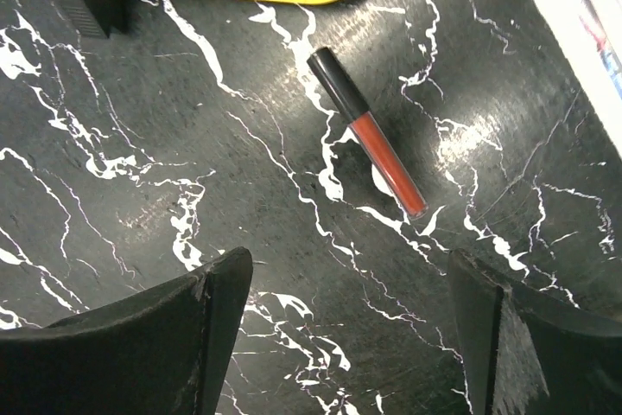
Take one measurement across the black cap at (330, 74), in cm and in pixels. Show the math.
Real span ≈ 3.9 cm
Endpoints: (315, 52), (359, 116)
Apparent span = sqrt((359 - 315)^2 + (116 - 52)^2) = 78 px
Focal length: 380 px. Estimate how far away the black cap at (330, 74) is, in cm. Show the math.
Depth = focal length * real span / apparent span = 380 * 3.9 / 78 = 19.0 cm
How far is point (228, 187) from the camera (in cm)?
22.3
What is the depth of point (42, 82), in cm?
20.4
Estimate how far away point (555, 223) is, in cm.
22.6
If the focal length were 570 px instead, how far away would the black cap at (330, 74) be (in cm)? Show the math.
Depth = focal length * real span / apparent span = 570 * 3.9 / 78 = 28.5 cm
